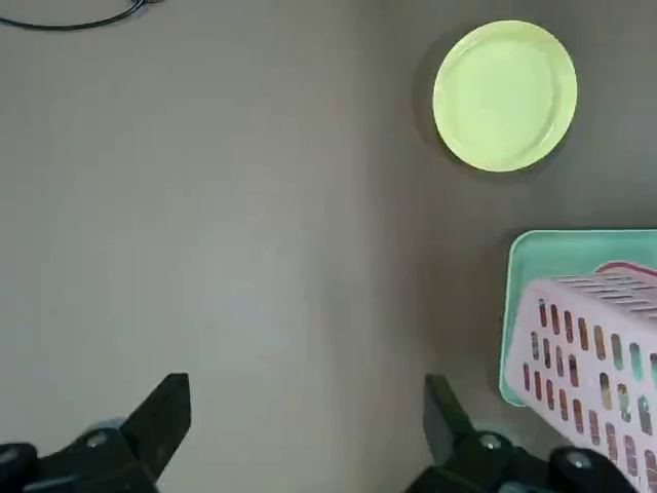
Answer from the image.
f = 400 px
The approach-axis offset between the TCP and the basket at column 582, row 351 is twenty-one centimetres.
The side offset from the fingertips to the basket at column 582, row 351 works out to twenty-four centimetres to the right.
